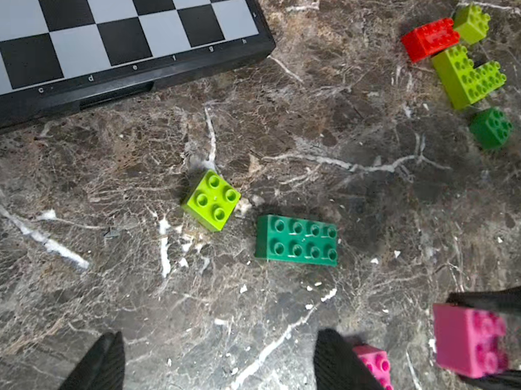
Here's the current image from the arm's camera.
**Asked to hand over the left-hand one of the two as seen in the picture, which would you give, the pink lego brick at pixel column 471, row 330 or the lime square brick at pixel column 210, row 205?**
the lime square brick

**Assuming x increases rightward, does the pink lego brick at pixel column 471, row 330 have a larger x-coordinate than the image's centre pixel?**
yes

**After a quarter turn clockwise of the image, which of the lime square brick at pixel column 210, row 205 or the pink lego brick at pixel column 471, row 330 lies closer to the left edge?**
the pink lego brick

